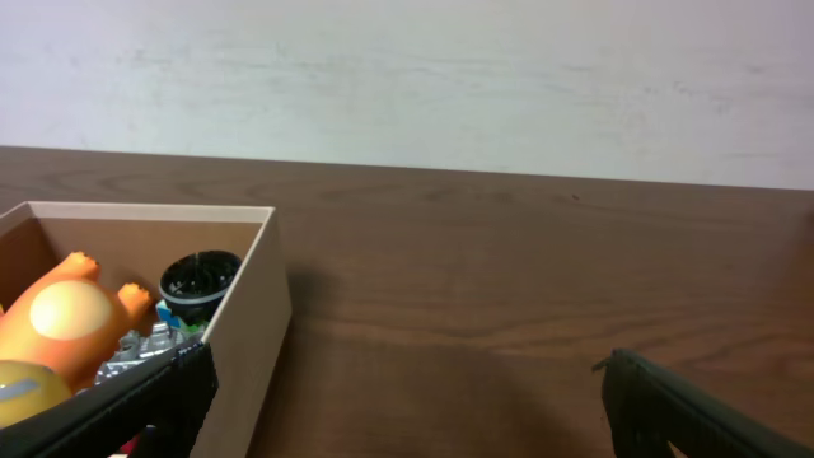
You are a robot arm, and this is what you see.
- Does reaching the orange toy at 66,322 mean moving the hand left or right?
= left
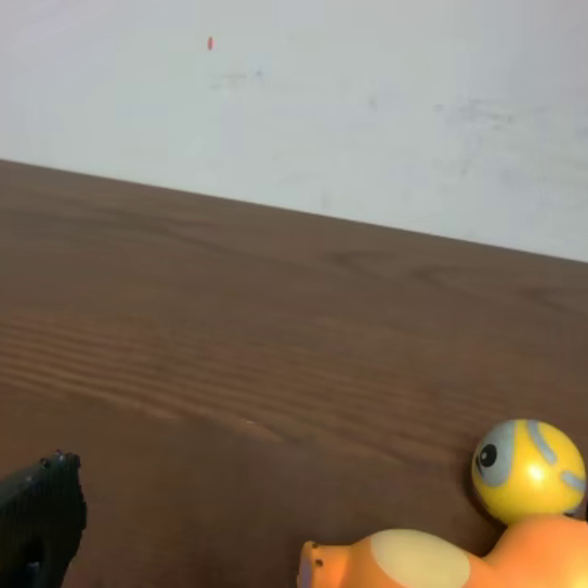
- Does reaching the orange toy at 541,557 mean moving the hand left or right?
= right
